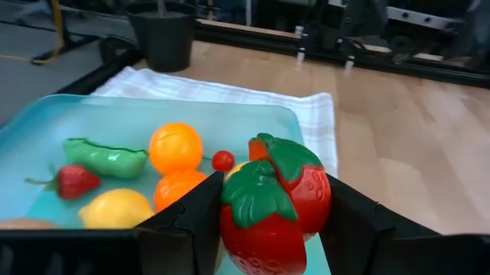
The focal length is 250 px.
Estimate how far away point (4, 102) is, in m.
1.688
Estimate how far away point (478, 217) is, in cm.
26.0
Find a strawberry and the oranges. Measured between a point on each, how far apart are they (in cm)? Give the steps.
Strawberry: at (274, 202), depth ~ 7.0 cm
Oranges: at (174, 150), depth ~ 23.6 cm
Difference across the image ~ 7.7 cm
Depth difference = 23.6 - 7.0 = 16.6 cm
Total distance = sqrt(difference across the image**2 + depth difference**2) = sqrt(7.7**2 + 16.6**2) = 18.3 cm
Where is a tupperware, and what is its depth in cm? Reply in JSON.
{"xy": [46, 122], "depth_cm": 24.1}
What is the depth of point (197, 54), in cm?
52.9
